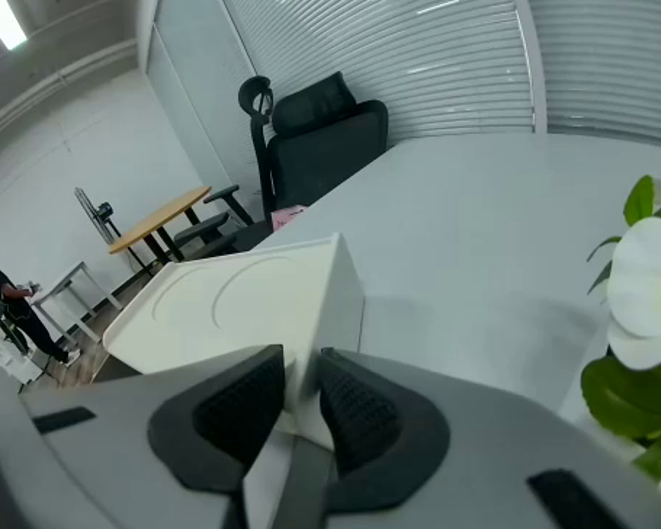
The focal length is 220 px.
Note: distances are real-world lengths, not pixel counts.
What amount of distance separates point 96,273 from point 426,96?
11.552 feet

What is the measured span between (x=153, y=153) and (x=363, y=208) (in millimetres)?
2978

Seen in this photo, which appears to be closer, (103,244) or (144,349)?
(144,349)

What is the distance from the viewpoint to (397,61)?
489 mm

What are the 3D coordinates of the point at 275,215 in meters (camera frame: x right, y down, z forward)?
(-0.183, -0.162, 0.703)

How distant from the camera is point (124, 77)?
136.9 cm

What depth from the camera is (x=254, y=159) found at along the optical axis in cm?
134.0

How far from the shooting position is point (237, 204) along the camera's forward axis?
123.5cm

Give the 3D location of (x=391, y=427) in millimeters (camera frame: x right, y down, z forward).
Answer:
(20, 51, 62)

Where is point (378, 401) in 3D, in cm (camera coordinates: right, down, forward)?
(1.7, 4.7, 7.1)

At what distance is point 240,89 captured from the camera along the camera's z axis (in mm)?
615

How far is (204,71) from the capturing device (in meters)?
1.00

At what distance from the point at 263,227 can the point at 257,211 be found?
806mm

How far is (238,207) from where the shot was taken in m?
1.25

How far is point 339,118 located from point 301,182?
0.887 ft

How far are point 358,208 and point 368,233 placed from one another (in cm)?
8.6

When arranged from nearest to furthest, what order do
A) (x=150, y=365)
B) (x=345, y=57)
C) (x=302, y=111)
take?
(x=150, y=365) → (x=345, y=57) → (x=302, y=111)

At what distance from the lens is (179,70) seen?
1.13 m

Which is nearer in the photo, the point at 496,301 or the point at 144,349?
the point at 144,349

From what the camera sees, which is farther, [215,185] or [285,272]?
[215,185]

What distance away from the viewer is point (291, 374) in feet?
0.36

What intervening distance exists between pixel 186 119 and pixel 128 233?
126.1 cm

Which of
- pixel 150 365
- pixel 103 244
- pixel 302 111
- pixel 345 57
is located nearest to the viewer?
pixel 150 365
